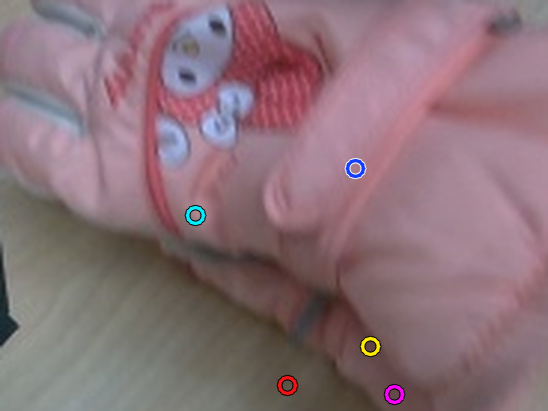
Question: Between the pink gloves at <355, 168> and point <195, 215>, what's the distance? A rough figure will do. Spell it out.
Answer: Forty-six millimetres.

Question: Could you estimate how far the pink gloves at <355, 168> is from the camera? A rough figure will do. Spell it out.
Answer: One hundred forty-eight millimetres.

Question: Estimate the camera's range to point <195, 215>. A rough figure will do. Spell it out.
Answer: One hundred seventy millimetres.

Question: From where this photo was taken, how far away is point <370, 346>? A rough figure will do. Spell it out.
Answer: One hundred eighty-two millimetres.

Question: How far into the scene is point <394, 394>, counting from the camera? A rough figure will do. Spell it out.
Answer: One hundred eighty millimetres.

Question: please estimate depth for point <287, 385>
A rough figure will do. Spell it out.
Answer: One hundred ninety-nine millimetres.

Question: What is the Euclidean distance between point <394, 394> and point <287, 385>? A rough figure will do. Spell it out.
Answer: Thirty-five millimetres.

